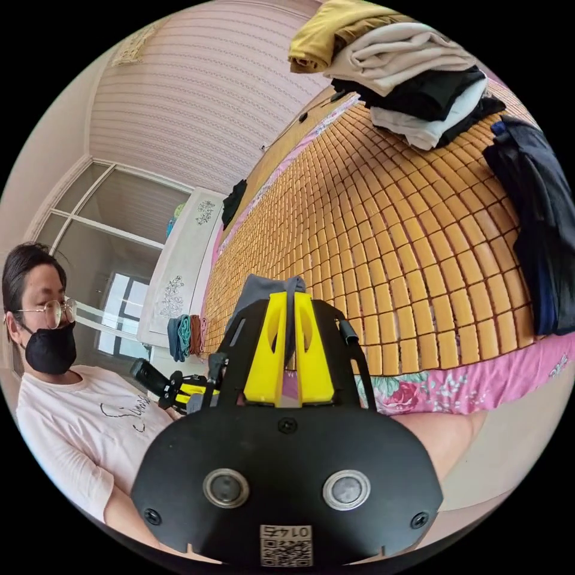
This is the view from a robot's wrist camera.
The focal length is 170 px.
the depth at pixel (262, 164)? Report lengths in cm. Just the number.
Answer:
120
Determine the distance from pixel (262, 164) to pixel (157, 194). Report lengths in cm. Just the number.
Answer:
143
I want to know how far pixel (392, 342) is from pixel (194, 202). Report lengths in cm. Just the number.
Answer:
218
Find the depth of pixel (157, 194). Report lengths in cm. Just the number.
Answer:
147
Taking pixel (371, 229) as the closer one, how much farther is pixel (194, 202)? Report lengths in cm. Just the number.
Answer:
136
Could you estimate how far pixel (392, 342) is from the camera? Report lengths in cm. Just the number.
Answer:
18
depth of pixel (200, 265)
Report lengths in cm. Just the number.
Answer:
147
